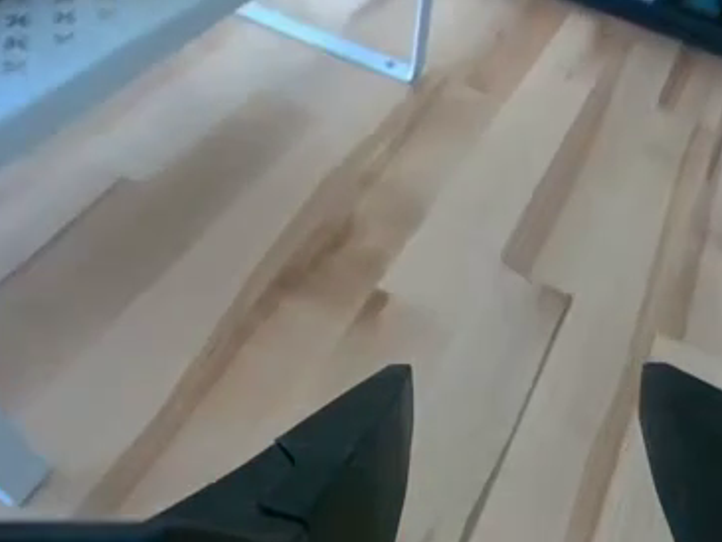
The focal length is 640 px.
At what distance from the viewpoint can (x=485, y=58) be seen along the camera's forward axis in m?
0.429

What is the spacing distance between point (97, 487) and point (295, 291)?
11.0 cm

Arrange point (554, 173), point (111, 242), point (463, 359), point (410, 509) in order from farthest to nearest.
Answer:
1. point (554, 173)
2. point (111, 242)
3. point (463, 359)
4. point (410, 509)

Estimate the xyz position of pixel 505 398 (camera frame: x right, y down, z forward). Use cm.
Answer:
(6.3, 5.5, 27.2)

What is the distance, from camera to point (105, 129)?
1.224 feet

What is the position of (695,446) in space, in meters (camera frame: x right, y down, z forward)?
(0.045, 0.024, 0.080)

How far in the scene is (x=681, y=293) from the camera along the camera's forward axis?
0.307 metres

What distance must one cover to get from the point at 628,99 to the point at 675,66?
2.57 inches

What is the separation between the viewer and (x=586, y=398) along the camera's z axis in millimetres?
271

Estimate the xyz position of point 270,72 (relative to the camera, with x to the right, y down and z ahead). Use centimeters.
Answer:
(-5.4, -12.2, 41.1)

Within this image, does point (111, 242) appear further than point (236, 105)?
No

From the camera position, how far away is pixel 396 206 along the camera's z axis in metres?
0.342

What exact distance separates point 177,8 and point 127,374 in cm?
14.8

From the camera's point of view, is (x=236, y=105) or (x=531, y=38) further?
(x=531, y=38)

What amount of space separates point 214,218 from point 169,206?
24 mm

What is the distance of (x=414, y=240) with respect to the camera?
1.076 ft

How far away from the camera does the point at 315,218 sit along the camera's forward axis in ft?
1.101

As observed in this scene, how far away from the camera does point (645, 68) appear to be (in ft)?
1.413

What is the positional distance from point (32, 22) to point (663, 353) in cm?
27.2

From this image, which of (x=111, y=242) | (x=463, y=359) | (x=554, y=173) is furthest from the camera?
(x=554, y=173)

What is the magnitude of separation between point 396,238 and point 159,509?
160mm

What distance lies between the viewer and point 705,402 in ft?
0.268

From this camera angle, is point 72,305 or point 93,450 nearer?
point 93,450
